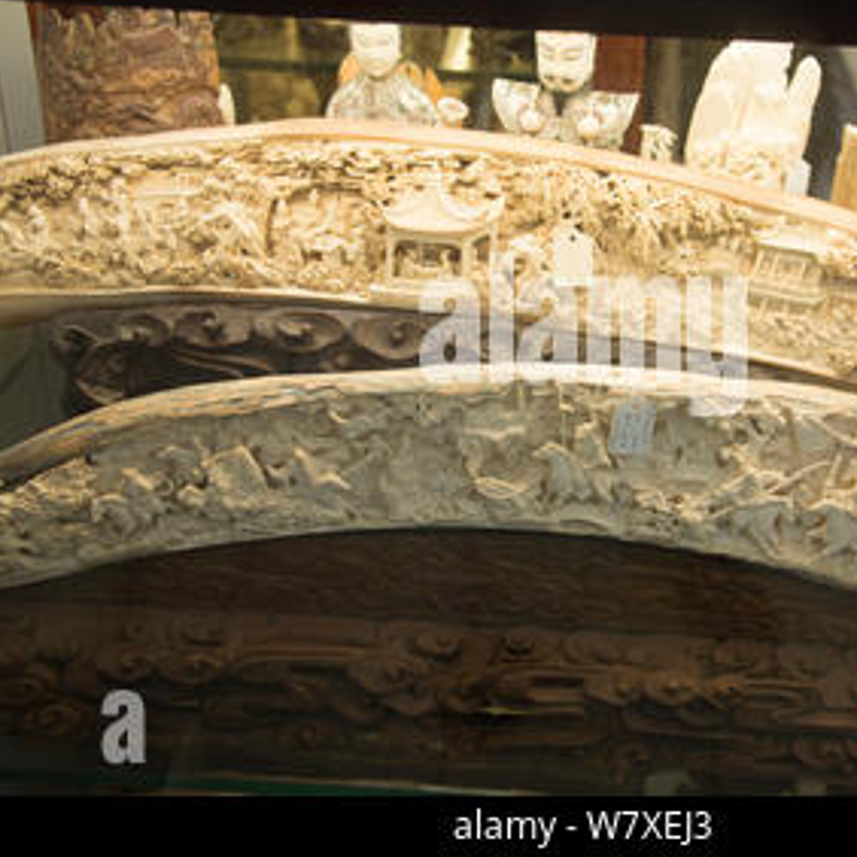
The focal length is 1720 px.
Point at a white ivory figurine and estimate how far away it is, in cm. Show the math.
Pixel: (563, 98)
Endpoints: (496, 80), (630, 120)
Span in pixels = sqrt((630 - 496)^2 + (120 - 80)^2) = 140 px
Physical span ≈ 8.5 cm
Depth = focal length * physical span / span in pixels = 1720 * 8.5 / 140 = 104.4 cm
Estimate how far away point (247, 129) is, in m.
1.069
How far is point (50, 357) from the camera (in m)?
1.066
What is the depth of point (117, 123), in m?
1.139
